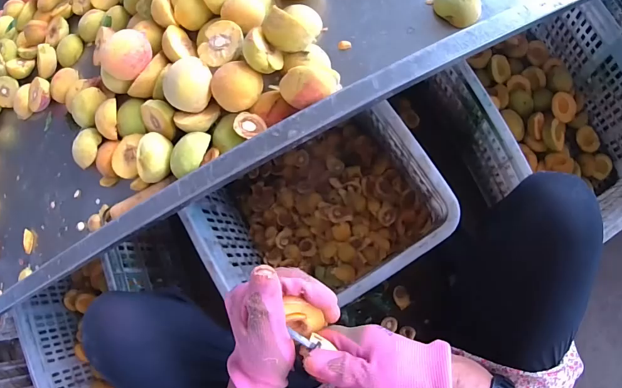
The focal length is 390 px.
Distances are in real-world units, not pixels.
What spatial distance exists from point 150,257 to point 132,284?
0.349 ft

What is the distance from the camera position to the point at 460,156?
2.522 feet

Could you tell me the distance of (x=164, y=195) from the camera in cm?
40.9

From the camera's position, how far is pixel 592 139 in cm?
68.6

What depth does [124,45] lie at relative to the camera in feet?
1.342

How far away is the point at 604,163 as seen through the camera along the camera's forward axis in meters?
0.681

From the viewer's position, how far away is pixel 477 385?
0.916ft

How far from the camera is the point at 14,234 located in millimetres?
519

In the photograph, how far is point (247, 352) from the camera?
312mm

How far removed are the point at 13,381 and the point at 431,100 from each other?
4.442ft

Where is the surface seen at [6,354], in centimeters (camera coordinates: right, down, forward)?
(-109.6, 58.8, 98.4)

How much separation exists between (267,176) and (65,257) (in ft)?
1.597

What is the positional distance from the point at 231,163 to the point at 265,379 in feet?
0.714

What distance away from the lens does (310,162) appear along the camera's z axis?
811 mm

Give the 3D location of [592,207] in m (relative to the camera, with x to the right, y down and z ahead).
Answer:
(0.266, 0.014, 0.294)

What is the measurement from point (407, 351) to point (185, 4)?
18.33 inches

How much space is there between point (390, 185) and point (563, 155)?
37.7cm

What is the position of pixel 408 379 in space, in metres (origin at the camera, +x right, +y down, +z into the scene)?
(0.079, 0.150, 0.280)
